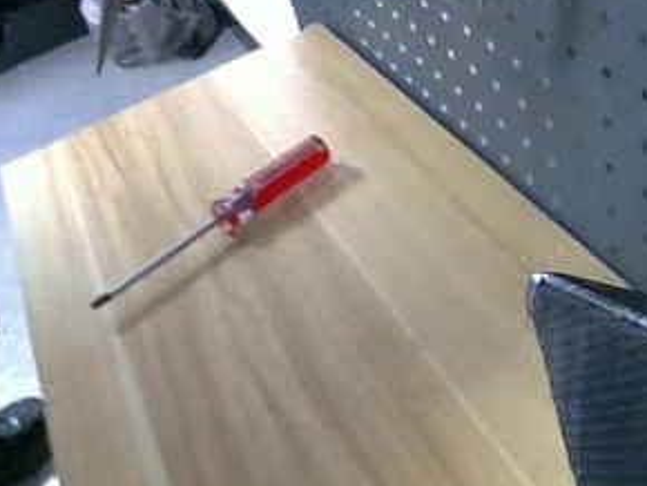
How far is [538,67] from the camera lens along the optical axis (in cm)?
43.7

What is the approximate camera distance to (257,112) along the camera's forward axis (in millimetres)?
661

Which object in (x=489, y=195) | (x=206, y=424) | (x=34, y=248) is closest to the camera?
(x=206, y=424)

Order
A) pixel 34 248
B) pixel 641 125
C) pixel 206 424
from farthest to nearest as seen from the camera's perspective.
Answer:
pixel 34 248, pixel 206 424, pixel 641 125

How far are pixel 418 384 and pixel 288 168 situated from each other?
0.604ft

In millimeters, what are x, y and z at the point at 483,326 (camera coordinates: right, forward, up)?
(75, 442, -41)

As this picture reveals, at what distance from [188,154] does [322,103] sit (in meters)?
0.104

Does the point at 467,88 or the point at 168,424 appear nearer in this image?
the point at 168,424

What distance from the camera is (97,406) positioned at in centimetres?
46.8

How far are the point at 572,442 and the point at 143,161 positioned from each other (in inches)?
22.85

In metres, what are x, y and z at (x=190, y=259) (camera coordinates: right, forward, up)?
(-0.083, 0.544, -0.011)

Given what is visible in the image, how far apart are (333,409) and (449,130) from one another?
0.228 m

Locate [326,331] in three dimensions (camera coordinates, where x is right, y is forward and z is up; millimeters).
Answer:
(1, 466, -46)

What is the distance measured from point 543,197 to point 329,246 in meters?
0.119

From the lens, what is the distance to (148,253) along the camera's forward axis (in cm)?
56.0

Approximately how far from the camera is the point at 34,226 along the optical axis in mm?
620

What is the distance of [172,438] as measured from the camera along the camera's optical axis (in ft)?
1.434

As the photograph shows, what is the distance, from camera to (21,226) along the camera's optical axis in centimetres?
62.8

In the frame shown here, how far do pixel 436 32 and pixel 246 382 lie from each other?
234mm

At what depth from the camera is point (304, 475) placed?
0.400 metres

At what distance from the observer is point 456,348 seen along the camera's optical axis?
0.435 m

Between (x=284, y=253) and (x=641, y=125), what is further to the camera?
(x=284, y=253)
